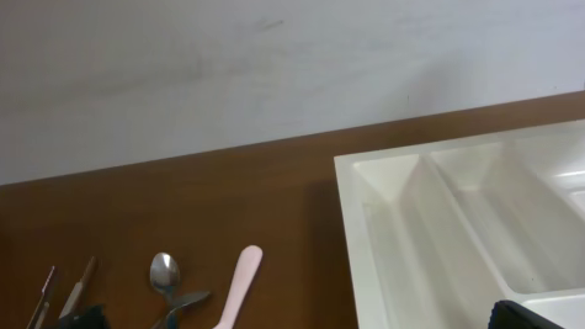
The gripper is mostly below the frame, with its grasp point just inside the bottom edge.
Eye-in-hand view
fingertip plane to the spoon seen at [165, 272] = 22.3 cm
left or right from the fingertips to the spoon seen at [165, 272] = left
